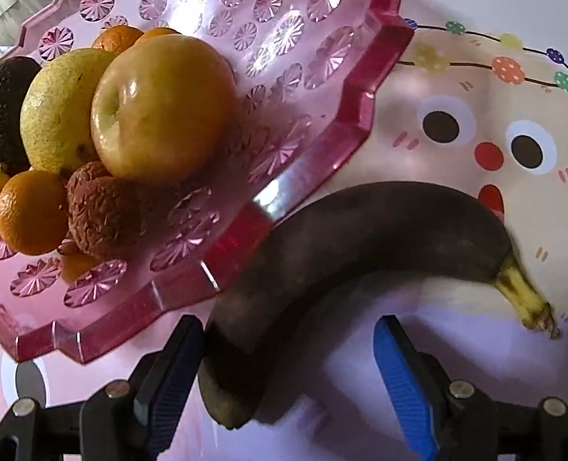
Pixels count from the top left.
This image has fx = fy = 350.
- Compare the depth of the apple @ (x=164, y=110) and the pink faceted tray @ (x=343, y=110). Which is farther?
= apple
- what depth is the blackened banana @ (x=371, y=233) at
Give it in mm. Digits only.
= 112
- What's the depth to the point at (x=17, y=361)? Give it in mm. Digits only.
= 83
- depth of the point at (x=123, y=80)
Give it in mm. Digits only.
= 110
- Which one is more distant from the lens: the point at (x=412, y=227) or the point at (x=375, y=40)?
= point at (x=412, y=227)
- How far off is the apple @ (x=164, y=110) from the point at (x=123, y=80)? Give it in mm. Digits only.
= 26
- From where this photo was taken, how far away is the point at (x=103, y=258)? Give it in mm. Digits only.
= 117
